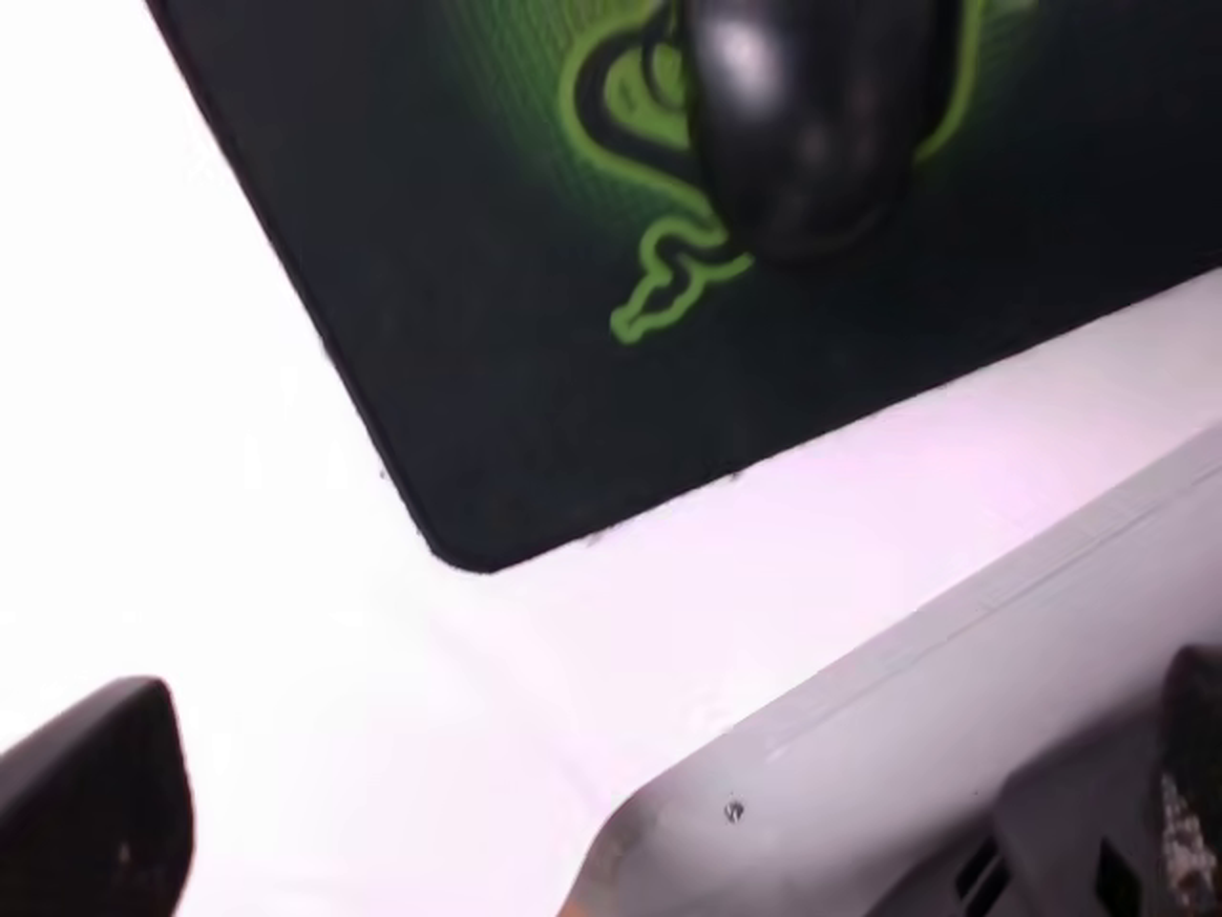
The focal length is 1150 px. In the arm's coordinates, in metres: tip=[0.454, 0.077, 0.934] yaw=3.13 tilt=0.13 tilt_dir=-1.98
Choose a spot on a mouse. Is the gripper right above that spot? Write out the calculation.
Mouse: pixel (812, 115)
Going straight down, the gripper lands at: (593, 376)
Error right in the image ≈ 0.048 m
Error up in the image ≈ 0.066 m
Image right, in the arm's axes = (cos(yaw), sin(yaw)) = (cos(3.13), sin(3.13)) = (-1.000, 0.012)
Image up, in the arm's axes = (-sin(yaw), cos(yaw)) = (-0.012, -1.000)
Move = error right × image right + error up × image up = 0.048 × (-1.000, 0.012) + 0.066 × (-0.012, -1.000) = (-0.049, -0.065) m
Goal = tip + move = (0.454, 0.077) + (-0.049, -0.065) = (0.405, 0.012) m
Length of the move = √((-0.049)² + (-0.065)²) = 0.081 m
Lined up (within 0.02 m)? 0.081 ≥ 0.02, so no
